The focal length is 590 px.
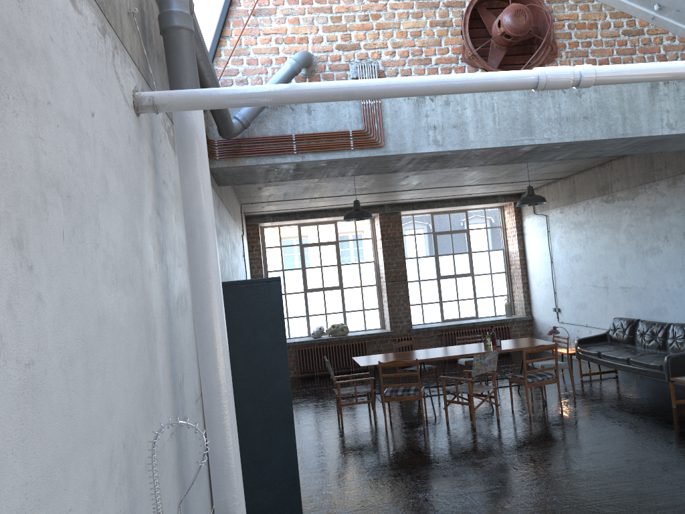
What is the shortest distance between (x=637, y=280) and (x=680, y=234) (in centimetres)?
141

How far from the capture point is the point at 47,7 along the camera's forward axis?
5.29 ft

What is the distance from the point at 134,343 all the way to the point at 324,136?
4.08 m

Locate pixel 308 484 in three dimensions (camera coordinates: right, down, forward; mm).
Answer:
(-371, 2504, 6522)

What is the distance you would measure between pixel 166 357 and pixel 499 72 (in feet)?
6.87

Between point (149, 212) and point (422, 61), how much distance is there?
4.29 m

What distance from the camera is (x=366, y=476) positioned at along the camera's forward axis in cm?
660

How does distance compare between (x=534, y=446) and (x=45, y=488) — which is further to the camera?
(x=534, y=446)

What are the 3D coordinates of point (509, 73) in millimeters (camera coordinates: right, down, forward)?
(799, -875, 2839)

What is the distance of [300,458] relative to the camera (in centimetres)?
751

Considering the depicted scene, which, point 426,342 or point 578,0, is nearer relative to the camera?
point 578,0

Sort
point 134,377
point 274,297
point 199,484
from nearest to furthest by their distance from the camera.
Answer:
point 134,377
point 199,484
point 274,297

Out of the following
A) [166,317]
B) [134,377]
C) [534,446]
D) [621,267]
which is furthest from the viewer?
[621,267]

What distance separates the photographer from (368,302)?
15.1m

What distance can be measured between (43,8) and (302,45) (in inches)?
187

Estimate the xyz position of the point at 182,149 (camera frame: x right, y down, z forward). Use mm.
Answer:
(-778, -522, 2882)

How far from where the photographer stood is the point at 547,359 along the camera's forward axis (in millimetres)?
8608

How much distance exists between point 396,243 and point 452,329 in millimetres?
2530

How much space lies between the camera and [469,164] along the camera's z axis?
705 cm

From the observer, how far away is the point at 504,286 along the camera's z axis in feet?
51.1

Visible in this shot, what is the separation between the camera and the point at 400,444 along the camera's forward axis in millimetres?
7698

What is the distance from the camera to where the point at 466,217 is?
15.5 meters

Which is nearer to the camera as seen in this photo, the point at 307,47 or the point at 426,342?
the point at 307,47
